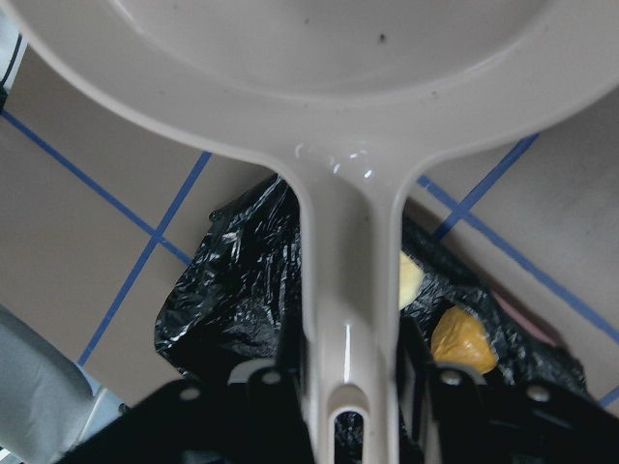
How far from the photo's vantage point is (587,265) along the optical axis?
41.0 cm

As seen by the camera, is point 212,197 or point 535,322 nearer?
point 535,322

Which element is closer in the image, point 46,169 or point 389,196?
point 389,196

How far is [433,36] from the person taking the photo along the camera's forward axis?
17.1 centimetres

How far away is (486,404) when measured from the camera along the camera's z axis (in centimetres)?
9.9

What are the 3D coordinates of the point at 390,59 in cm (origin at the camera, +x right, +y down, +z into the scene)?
(3.0, -6.6, 17.3)

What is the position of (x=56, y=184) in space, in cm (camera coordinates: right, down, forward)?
(-30.7, -5.6, 53.3)

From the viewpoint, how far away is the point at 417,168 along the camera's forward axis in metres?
0.142

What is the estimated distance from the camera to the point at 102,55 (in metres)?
0.146

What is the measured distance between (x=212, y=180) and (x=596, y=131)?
0.368m

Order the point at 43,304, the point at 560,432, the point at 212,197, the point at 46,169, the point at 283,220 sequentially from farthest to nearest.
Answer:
the point at 43,304, the point at 46,169, the point at 212,197, the point at 283,220, the point at 560,432

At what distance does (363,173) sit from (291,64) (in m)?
0.060

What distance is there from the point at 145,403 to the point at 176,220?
1.406 feet

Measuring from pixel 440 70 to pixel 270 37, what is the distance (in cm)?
6.7

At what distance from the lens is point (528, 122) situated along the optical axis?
0.145 m

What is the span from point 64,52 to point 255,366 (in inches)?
4.30

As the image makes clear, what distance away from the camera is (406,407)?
124mm

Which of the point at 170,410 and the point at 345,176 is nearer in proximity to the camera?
the point at 170,410

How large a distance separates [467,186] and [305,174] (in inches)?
12.43

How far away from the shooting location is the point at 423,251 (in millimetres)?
408

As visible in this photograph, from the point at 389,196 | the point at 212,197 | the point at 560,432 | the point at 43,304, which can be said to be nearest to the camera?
the point at 560,432

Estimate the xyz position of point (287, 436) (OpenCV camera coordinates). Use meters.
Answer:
(-0.005, 0.039, 0.086)

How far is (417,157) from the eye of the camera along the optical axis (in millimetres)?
143
